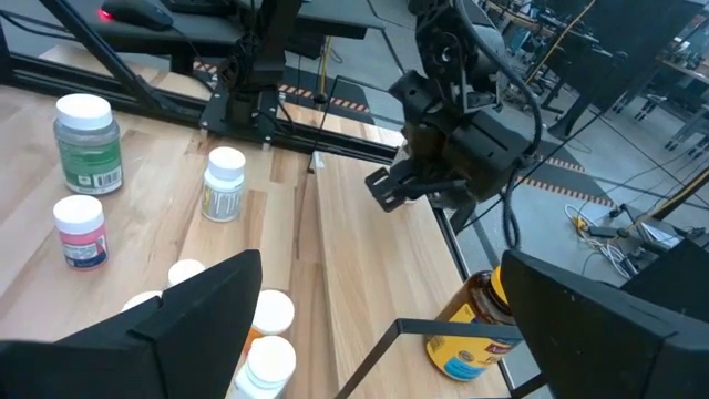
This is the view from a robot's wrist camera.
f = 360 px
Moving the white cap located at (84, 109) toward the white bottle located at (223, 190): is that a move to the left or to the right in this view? right
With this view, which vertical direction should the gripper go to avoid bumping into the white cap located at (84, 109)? down
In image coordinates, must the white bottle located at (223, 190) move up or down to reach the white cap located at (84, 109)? up
